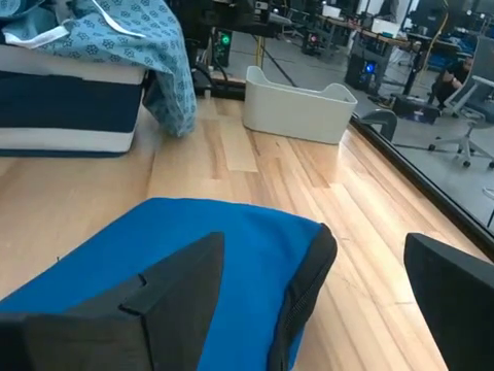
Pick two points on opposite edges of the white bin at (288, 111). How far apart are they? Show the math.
Actual size ≈ 18.0 cm
Opposite edges: (245, 96), (349, 118)
Apparent size = √((349 - 245)² + (118 - 96)²) = 106 px
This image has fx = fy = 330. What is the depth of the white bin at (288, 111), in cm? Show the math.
Distance from the camera = focal length × actual size / apparent size = 330 × 18.0 / 106 = 56.0 cm
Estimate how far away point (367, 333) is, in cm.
26.1
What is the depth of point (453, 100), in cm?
324.6
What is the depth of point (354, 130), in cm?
70.7
